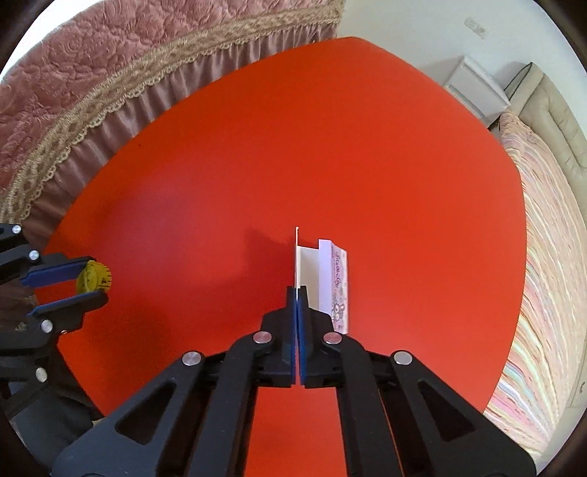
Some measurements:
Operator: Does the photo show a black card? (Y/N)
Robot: N
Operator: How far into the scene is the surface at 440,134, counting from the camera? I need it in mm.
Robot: Roughly 268 mm from the viewpoint.
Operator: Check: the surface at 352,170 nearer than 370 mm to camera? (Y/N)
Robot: Y
